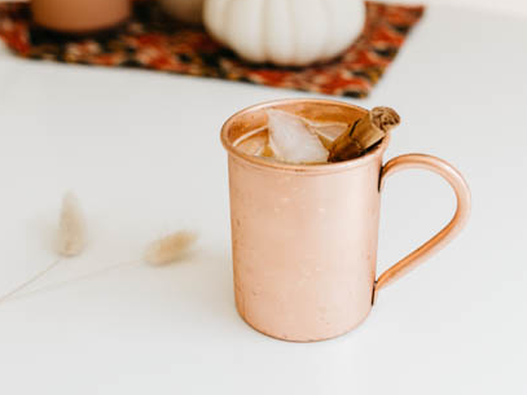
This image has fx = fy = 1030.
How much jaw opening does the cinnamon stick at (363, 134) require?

roughly 0.014 m

